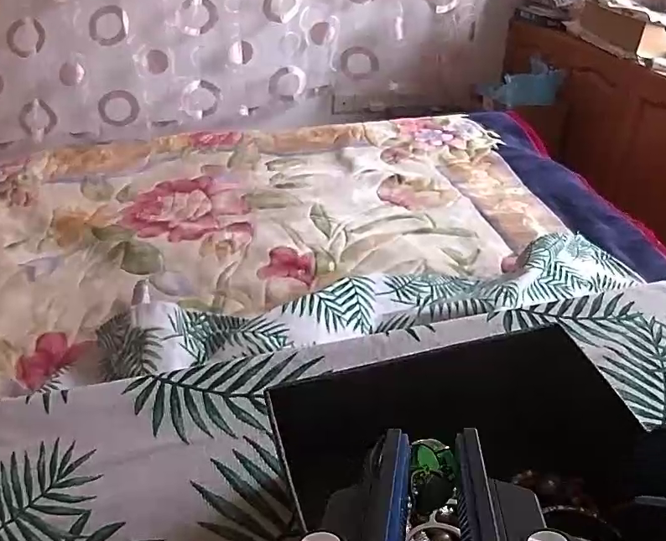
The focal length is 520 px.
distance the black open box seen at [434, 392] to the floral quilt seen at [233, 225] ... 775 mm
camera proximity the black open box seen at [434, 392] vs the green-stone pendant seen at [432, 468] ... the green-stone pendant
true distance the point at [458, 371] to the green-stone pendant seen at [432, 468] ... 77 mm
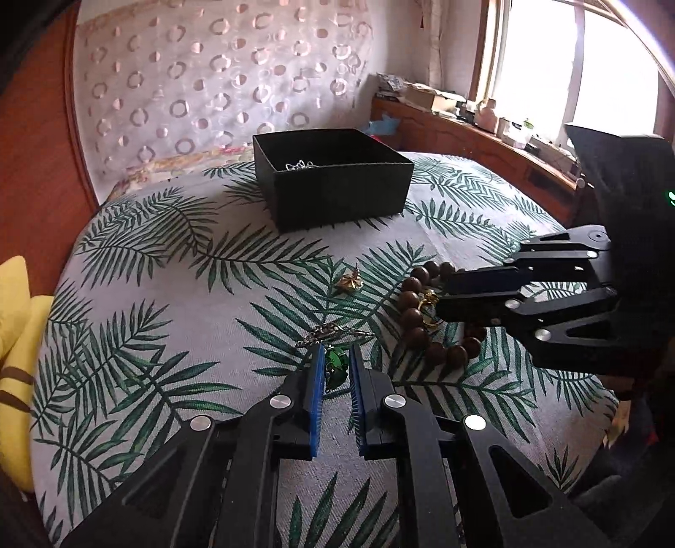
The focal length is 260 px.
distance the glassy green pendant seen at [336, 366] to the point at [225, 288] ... 95 mm
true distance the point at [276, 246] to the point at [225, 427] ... 154 mm
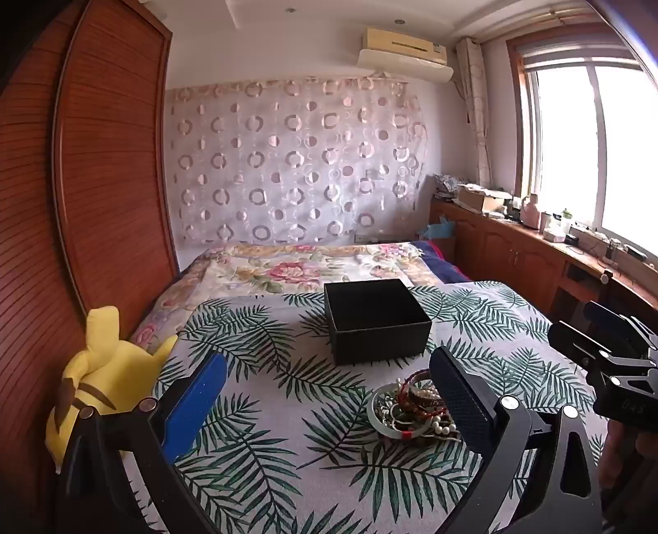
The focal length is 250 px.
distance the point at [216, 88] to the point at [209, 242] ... 1420 mm
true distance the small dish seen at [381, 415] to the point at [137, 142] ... 1268 mm
